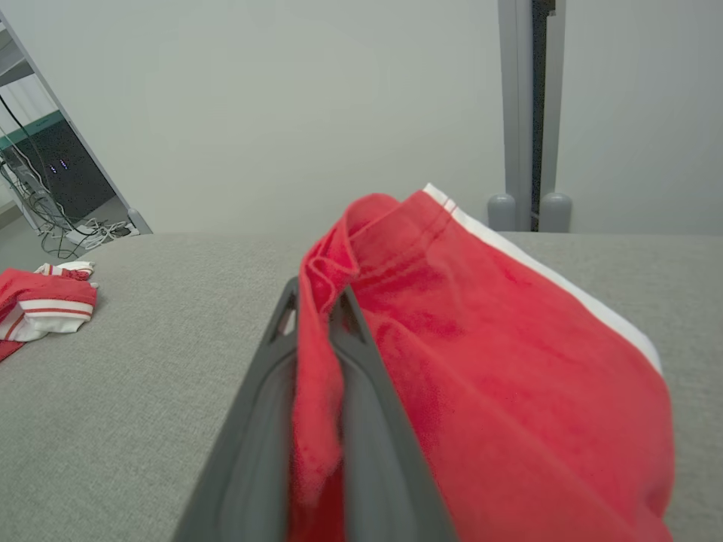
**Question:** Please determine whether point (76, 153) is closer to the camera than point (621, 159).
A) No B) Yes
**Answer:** A

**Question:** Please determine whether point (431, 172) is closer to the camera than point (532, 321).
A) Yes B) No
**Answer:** B

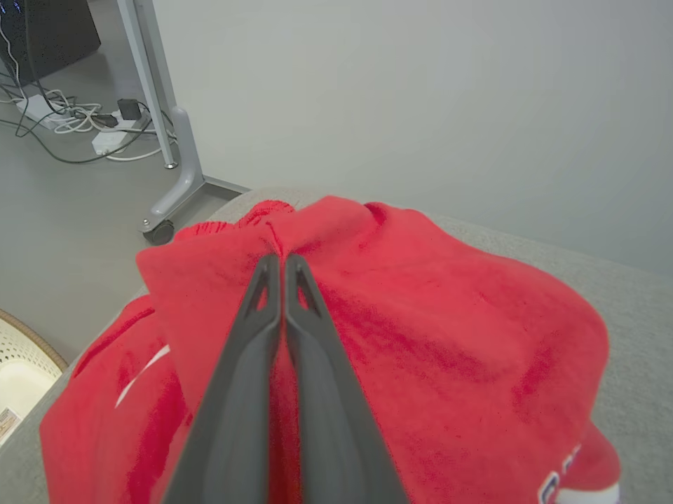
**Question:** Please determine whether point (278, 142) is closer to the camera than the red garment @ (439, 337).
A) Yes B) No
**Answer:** B

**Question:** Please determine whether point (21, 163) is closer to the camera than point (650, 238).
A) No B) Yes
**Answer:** A

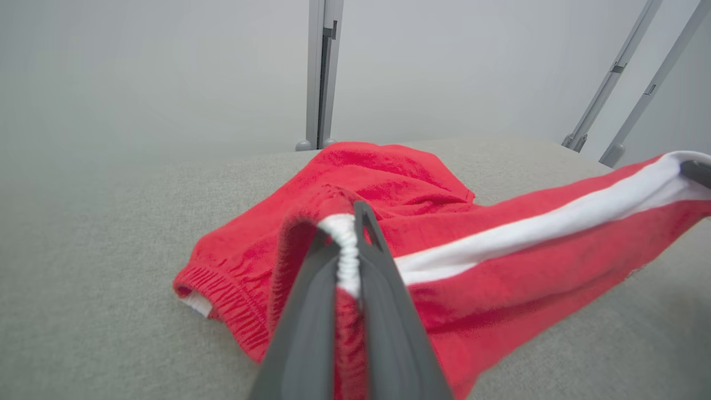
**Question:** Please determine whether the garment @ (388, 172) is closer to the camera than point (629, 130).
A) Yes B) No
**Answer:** A

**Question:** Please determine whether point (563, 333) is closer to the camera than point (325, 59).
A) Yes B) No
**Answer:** A

